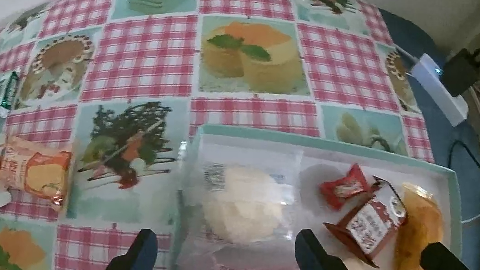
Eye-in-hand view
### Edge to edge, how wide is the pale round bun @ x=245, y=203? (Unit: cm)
5.1 cm

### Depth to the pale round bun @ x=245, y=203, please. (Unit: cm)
14.5 cm

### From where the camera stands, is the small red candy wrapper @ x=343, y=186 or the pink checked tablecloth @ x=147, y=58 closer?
the small red candy wrapper

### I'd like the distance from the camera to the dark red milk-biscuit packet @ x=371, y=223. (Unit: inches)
6.4 in

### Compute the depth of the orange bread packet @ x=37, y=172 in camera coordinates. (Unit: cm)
15.7 cm

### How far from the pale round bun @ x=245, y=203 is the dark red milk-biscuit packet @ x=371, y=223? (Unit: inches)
4.2 in

